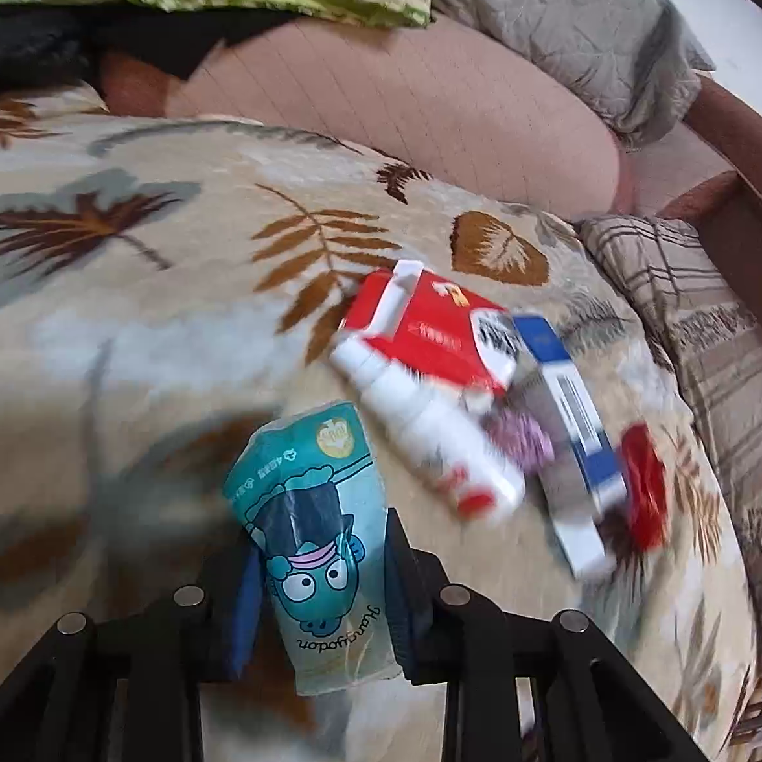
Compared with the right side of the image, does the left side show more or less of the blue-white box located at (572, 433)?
Less
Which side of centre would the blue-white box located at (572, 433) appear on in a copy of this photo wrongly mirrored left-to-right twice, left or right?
Right
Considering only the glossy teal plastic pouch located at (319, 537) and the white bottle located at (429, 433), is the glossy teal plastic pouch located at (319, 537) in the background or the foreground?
The foreground
